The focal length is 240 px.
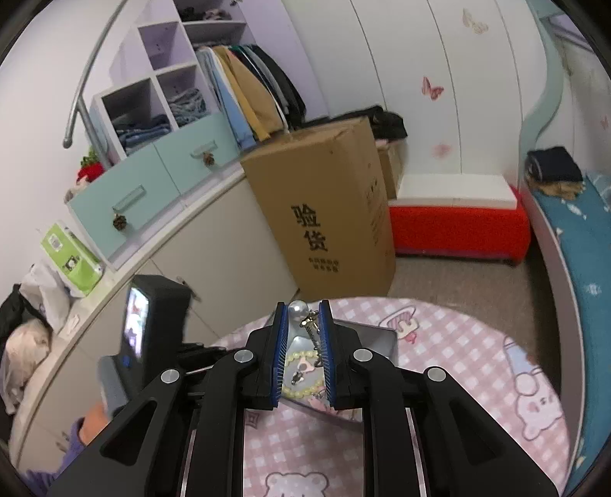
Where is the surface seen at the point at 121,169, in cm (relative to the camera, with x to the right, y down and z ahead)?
(-61.5, -27.2, 59.3)

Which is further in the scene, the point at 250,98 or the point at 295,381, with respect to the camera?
the point at 250,98

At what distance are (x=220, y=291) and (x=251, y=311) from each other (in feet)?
0.689

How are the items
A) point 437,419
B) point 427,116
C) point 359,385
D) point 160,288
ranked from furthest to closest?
point 427,116 > point 160,288 > point 359,385 > point 437,419

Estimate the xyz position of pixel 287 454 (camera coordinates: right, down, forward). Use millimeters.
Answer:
(-18, 220, 185)

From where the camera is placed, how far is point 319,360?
26.7 centimetres

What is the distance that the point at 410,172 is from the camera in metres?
1.304

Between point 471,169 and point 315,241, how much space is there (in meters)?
1.027

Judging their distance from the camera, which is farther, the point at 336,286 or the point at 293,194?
the point at 336,286

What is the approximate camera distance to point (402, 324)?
10.79 inches

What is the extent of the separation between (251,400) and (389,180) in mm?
1169

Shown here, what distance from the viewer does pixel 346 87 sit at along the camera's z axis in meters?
1.121

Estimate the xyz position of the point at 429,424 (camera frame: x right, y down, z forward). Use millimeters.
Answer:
(35, 49, 47)

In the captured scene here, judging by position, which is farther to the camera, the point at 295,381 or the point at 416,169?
the point at 416,169

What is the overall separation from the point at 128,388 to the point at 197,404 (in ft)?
0.366

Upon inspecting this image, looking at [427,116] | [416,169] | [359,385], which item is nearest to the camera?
[359,385]

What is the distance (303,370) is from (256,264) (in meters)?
0.810

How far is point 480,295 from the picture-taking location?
0.940 metres

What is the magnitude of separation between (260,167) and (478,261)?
1.230 m

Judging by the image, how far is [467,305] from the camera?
0.939 metres

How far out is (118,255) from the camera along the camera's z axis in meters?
0.622

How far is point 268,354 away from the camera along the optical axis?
78 millimetres

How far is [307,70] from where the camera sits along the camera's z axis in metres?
1.085
